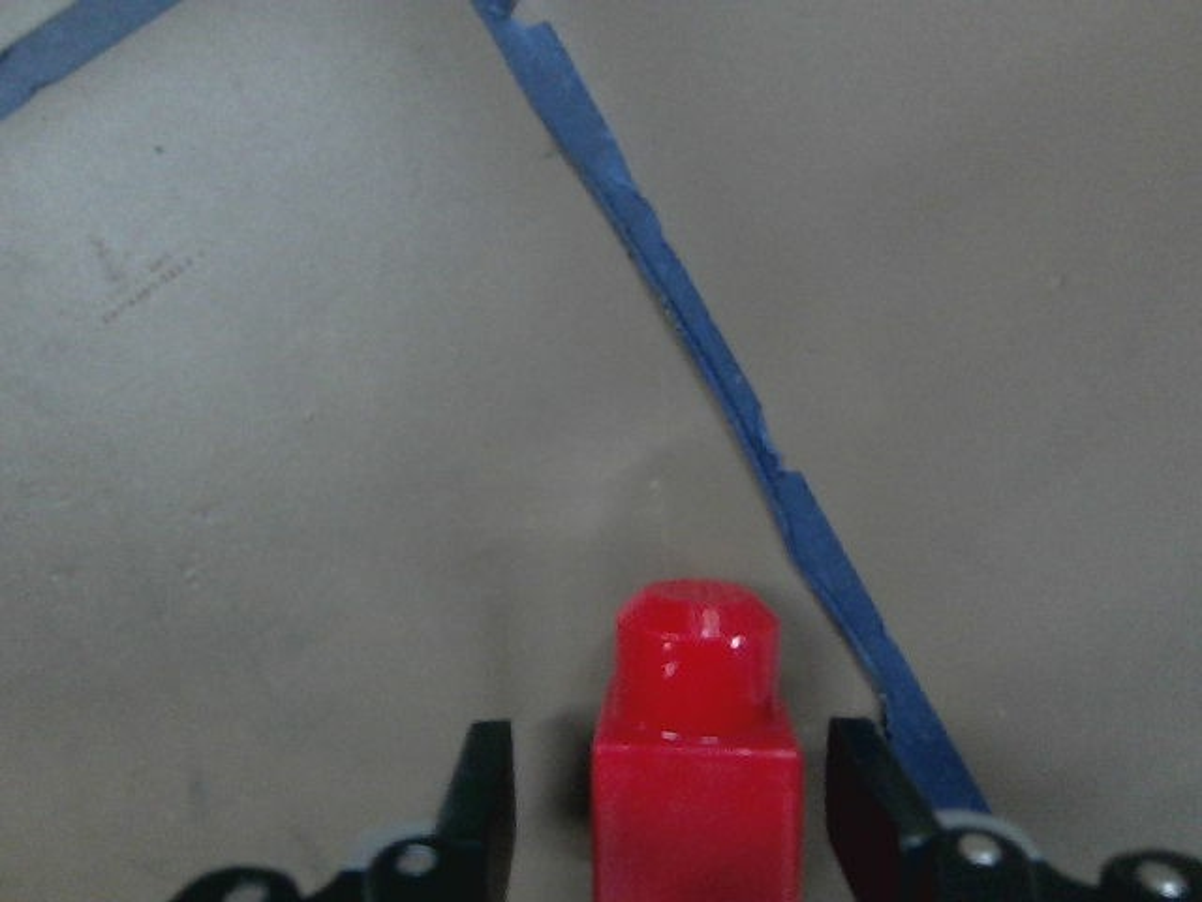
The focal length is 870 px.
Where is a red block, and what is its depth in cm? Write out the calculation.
Location: (695, 746)
Opposite edges: (594, 741), (795, 741)
Apparent size = 795 − 594 = 201 px
Physical size ≈ 3.0 cm
Distance from the camera = focal length × physical size / apparent size = 870 × 3.0 / 201 = 13.0 cm
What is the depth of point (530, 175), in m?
0.154
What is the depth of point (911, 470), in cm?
15.4
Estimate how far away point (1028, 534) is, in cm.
15.4
